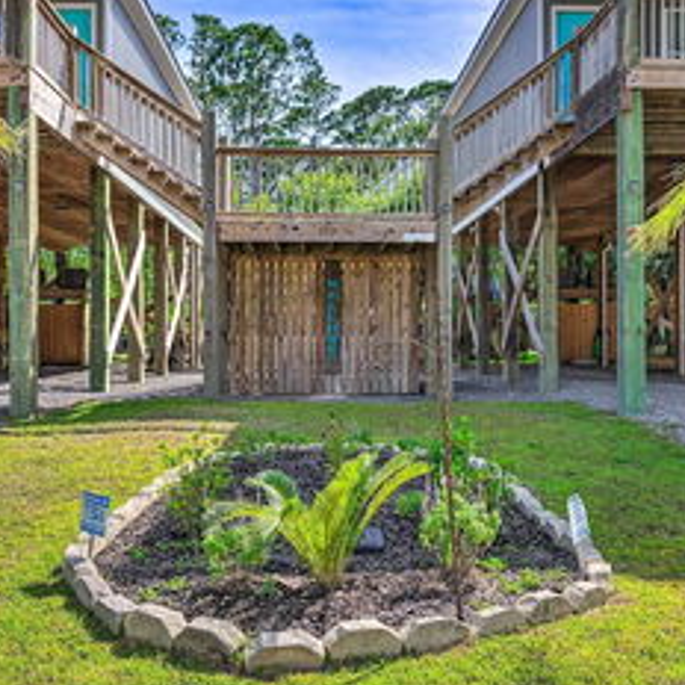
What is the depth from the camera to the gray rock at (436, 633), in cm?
299.8
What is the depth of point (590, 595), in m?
3.361
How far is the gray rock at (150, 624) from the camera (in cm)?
306.4
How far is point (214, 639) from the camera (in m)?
2.938
